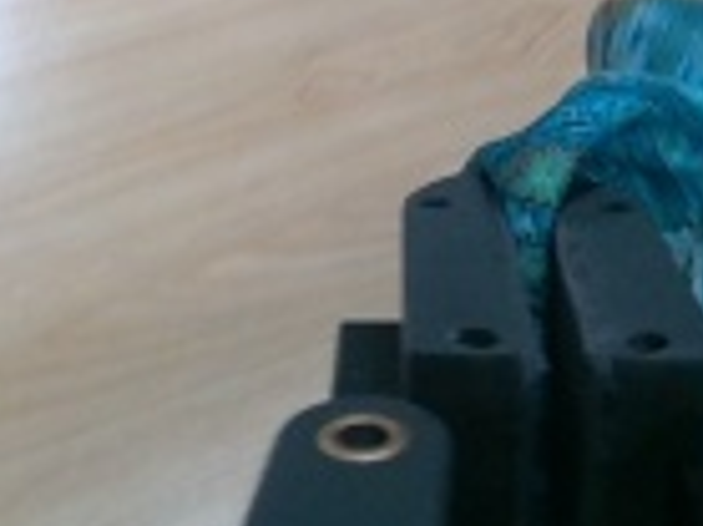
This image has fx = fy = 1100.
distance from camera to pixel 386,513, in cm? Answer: 6.4 cm
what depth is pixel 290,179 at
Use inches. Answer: 13.5 in
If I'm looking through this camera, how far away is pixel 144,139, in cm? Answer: 34.4 cm
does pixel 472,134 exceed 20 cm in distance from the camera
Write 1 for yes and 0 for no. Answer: 1
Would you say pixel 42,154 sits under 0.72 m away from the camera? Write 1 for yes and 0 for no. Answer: 1
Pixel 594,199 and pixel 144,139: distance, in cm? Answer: 25.2 cm
